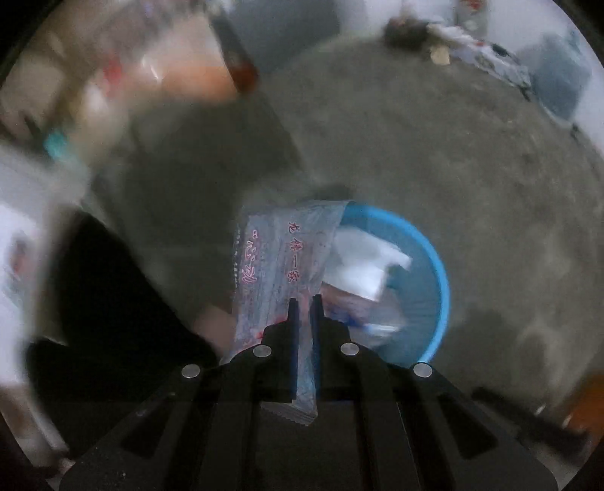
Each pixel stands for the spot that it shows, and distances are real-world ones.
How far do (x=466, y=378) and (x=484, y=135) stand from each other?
516 mm

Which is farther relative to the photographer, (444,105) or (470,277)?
(444,105)

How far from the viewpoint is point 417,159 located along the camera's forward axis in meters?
0.40

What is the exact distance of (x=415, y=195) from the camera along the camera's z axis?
0.39 m

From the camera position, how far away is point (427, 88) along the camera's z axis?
41.4 centimetres

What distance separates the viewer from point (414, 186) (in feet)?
1.29

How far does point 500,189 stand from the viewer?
35.2 cm

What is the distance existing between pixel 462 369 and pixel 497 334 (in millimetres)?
115

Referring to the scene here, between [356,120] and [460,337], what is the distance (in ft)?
1.55

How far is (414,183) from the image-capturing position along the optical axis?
1.294 feet

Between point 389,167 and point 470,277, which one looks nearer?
point 470,277

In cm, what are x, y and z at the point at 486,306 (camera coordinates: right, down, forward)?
(33.4, 10.8, 33.7)

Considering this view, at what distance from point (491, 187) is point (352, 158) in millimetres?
301

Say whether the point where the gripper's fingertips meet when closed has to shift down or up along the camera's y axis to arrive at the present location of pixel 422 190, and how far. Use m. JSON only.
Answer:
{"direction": "up", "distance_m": 0.146}

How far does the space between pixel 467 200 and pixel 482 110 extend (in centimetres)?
27.8

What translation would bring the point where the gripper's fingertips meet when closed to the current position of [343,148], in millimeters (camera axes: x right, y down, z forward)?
(67, -233, 297)

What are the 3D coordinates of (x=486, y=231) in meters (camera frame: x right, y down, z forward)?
(0.340, -0.034, 0.352)

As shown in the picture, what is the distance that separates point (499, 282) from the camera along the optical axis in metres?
0.34

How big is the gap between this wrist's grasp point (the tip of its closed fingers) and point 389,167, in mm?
369

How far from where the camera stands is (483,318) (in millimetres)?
335

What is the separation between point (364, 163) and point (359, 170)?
1.9 cm

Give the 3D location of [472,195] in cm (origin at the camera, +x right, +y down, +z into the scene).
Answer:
(32.0, -10.5, 36.7)

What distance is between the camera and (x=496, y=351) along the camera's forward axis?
1.092 feet
